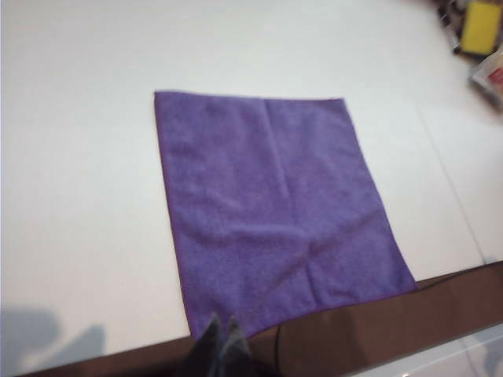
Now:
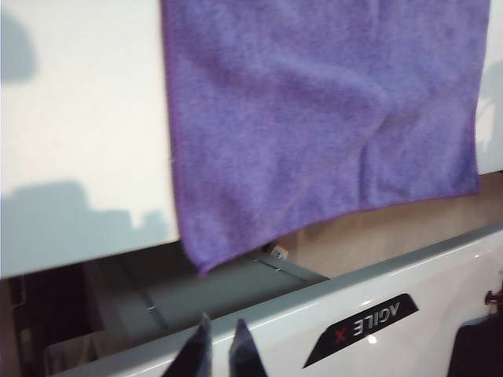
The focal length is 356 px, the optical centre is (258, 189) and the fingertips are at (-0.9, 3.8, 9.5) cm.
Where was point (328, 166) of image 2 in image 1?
[282, 280]
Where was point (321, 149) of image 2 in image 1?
[269, 268]
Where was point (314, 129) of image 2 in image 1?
[264, 258]
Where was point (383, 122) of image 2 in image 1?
[308, 248]
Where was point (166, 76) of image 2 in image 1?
[174, 245]
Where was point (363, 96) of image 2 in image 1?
[288, 236]
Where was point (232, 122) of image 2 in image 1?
[213, 261]
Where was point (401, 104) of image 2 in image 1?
[316, 236]
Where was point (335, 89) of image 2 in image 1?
[270, 235]
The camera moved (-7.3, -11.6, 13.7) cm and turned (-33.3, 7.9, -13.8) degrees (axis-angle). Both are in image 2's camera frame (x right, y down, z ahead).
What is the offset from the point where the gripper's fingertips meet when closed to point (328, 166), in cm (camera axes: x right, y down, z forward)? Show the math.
Same point in image 1: (282, 280)
Lens distortion: small
With the camera's turn undone = (282, 280) rotated by (33.3, -7.9, 13.8) degrees = (235, 65)
Parallax in y = 65 − 166 = -101 px
Pixels from centre = 65 − 189 = -124 px
Depth = (focal length × move down − pixels from centre × move ahead) / parallax = (356 × (-11.6) − (-124) × 13.7) / (-101) = (-4129.6 − (-1698.8)) / (-101) = -2430.8 / (-101) = 24.1 cm
Right of the camera = (x − centre x) × depth / focal length = (328 − 258) × 24.1 / 356 = 4.7 cm
Down from the camera = (y − centre y) × depth / focal length = (166 − 189) × 24.1 / 356 = -1.6 cm
From the fingertips = (right, down, depth) − fingertips = (4.7, -1.6, 24.1) − (-0.9, 3.8, 9.5) = (5.6, -5.4, 14.6) cm
Between the fingers? no
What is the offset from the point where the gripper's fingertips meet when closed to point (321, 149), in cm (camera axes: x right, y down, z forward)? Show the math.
Same point in image 1: (269, 268)
Lens distortion: small
With the camera's turn undone = (269, 268) rotated by (33.3, -7.9, 13.8) degrees = (224, 49)
Parallax in y = 49 − 149 = -100 px
Pixels from centre = 49 − 189 = -140 px
Depth = (focal length × move down − pixels from centre × move ahead) / parallax = (356 × (-11.6) − (-140) × 13.7) / (-100) = (-4129.6 − (-1918)) / (-100) = -2211.6 / (-100) = 22.1 cm
Right of the camera = (x − centre x) × depth / focal length = (321 − 258) × 22.1 / 356 = 3.9 cm
Down from the camera = (y − centre y) × depth / focal length = (149 − 189) × 22.1 / 356 = -2.5 cm
From the fingertips = (right, down, depth) − fingertips = (3.9, -2.5, 22.1) − (-0.9, 3.8, 9.5) = (4.8, -6.3, 12.6) cm
Between the fingers? no
